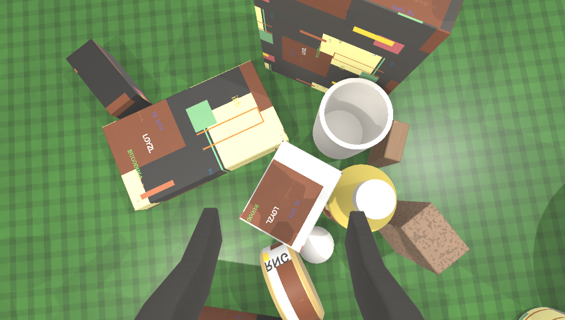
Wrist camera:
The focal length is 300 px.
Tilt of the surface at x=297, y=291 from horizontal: 4 deg
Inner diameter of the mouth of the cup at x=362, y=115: 0.059 metres
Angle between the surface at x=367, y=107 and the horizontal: 89 deg
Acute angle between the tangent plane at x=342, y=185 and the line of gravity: 33 deg
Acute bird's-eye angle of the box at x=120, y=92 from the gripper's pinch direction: 48 deg
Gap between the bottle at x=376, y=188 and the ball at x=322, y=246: 0.013 metres
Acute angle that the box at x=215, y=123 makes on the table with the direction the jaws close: 26 deg
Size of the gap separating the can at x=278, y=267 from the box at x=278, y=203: 0.011 metres
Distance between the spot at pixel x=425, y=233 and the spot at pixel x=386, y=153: 0.084 metres
